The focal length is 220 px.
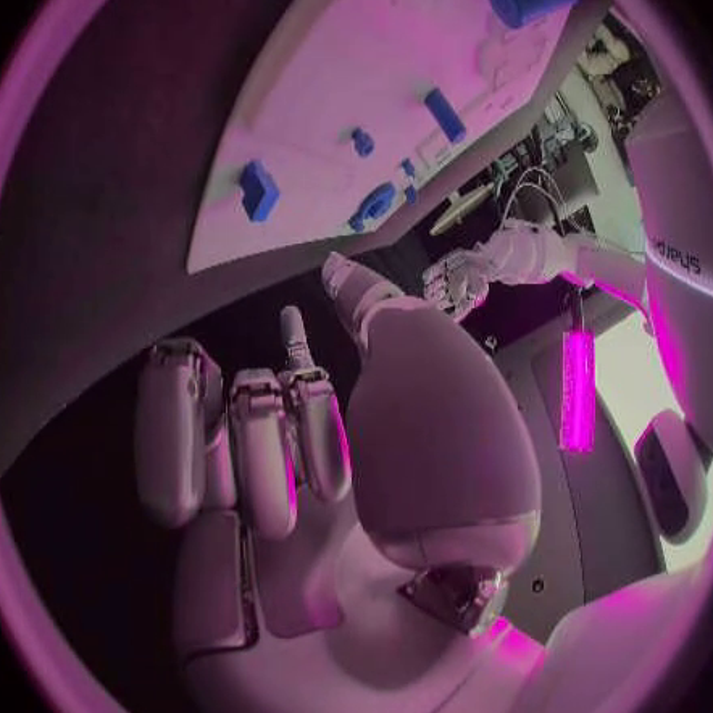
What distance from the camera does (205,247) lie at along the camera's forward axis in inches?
5.62

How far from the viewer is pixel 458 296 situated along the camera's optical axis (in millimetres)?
390

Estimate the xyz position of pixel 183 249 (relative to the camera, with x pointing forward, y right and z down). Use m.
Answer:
(0.131, -0.135, -0.066)

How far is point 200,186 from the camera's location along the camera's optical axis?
3.94 inches

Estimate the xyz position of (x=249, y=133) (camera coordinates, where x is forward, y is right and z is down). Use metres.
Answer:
(0.086, -0.058, -0.097)

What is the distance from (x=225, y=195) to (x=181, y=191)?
0.099 feet

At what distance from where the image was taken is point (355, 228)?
295mm

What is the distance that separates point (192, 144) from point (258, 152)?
0.132 feet

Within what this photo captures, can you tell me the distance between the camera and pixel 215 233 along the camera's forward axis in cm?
13.8

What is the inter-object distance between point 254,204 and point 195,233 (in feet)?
0.174

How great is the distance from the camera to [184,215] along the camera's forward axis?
10.7 cm

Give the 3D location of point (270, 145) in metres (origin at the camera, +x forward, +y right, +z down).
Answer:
(0.103, -0.052, -0.102)

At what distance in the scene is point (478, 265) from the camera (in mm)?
375

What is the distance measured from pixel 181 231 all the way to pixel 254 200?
0.062 metres

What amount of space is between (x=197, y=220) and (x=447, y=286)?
0.411 meters

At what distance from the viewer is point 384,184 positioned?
0.841 feet

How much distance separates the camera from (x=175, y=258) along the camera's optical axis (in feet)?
0.431
